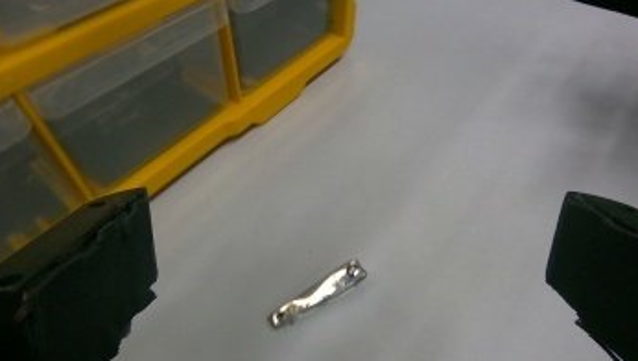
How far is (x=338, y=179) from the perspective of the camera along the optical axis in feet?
0.92

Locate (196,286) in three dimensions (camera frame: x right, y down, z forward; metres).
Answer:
(-0.070, 0.061, 0.227)

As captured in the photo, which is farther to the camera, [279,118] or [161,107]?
[279,118]

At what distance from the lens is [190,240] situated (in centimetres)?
24.6

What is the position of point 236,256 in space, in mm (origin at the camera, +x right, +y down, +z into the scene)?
(-49, 46, 240)

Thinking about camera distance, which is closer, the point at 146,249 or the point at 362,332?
the point at 146,249

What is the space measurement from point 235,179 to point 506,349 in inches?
7.62

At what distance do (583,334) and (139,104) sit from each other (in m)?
0.28

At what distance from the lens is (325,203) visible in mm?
267

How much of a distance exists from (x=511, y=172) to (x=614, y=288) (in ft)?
0.76

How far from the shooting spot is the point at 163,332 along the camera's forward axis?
0.21 meters

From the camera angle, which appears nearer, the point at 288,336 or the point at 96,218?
the point at 96,218

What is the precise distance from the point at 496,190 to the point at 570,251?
208mm

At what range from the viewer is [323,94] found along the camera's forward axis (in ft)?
1.11

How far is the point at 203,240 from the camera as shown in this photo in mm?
247

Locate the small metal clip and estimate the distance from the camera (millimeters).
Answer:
(318,293), 223 millimeters

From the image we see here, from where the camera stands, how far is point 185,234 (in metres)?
0.25

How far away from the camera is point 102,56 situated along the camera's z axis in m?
0.19
